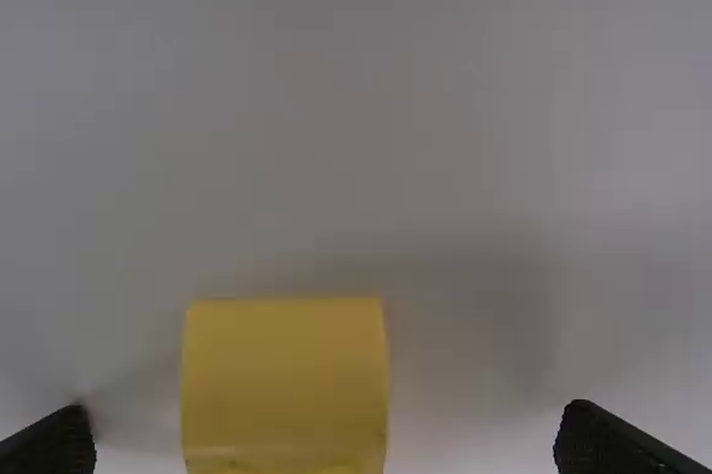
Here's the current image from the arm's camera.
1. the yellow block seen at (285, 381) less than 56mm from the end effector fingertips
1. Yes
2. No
1
